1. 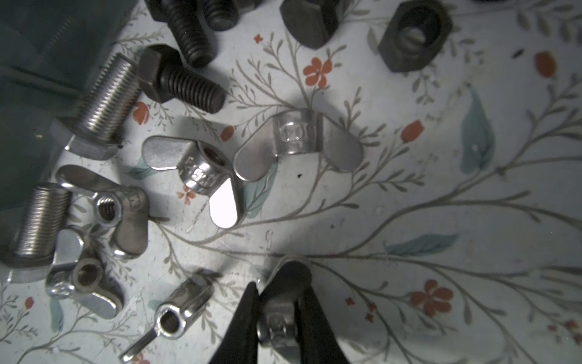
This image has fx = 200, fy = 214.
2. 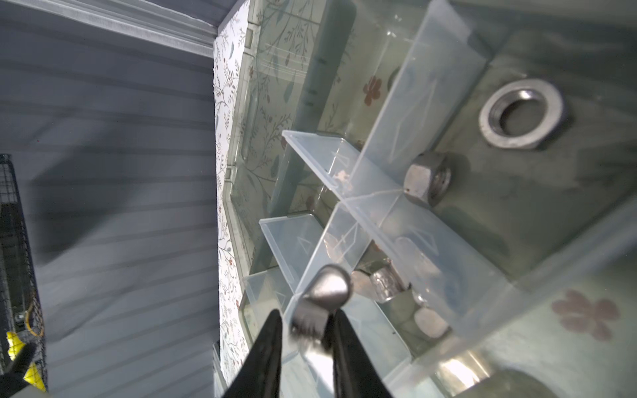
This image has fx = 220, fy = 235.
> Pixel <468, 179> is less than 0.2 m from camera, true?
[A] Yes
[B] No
A
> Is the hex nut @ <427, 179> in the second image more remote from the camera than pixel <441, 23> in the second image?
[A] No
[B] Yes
B
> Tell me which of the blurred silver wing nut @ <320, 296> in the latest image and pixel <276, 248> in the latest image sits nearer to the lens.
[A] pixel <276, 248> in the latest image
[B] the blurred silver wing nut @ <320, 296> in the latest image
B
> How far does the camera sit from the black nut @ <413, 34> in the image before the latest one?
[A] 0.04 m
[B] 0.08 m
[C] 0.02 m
B
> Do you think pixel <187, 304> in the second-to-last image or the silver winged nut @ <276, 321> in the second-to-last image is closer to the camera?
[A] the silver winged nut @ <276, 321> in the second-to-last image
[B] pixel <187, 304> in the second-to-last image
A
